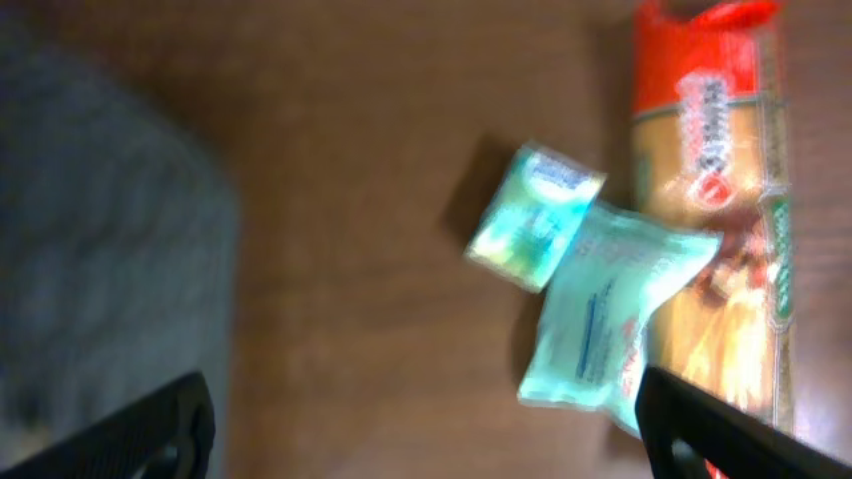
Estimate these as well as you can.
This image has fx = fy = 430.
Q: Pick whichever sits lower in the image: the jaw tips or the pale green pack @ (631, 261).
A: the jaw tips
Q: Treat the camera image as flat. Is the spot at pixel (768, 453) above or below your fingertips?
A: below
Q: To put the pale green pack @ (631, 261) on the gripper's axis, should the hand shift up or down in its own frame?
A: down
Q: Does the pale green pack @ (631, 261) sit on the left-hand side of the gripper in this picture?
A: no
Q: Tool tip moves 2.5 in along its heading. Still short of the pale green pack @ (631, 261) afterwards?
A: yes
